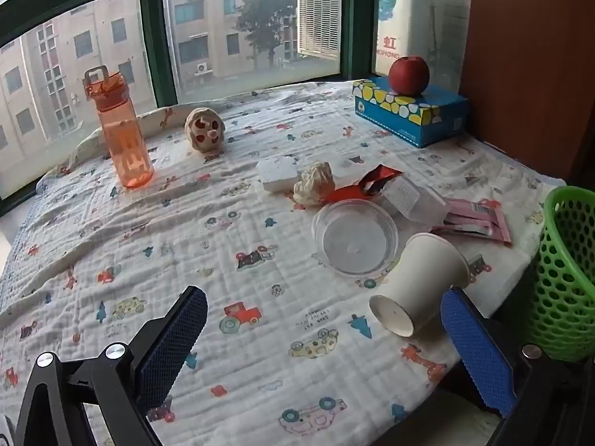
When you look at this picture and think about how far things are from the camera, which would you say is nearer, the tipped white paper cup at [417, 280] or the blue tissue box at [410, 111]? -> The tipped white paper cup.
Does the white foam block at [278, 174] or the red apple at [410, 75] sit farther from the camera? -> The red apple.
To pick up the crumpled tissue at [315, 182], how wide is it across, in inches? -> Around 2.7 in.
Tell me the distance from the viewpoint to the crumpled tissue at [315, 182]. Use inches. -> Around 15.0 in.
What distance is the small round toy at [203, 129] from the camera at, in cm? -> Around 51.0 cm.
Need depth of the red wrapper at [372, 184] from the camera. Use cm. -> Around 36.0 cm.
